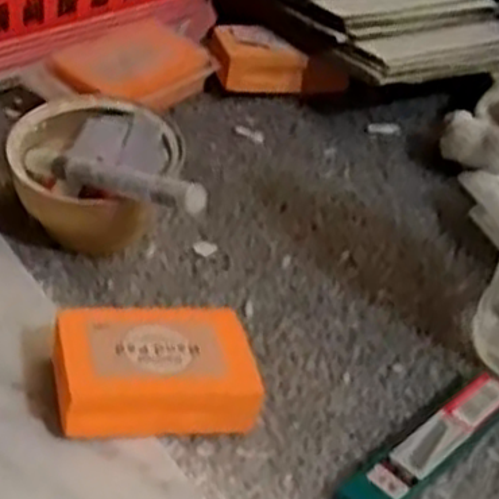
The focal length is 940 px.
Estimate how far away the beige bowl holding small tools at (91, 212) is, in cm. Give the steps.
Edges: (4, 156), (183, 156)
Real size ≈ 10.5 cm
Apparent size = 183 - 4 = 179 px
Distance from the camera = focal length × real size / apparent size = 940 × 10.5 / 179 = 55.1 cm
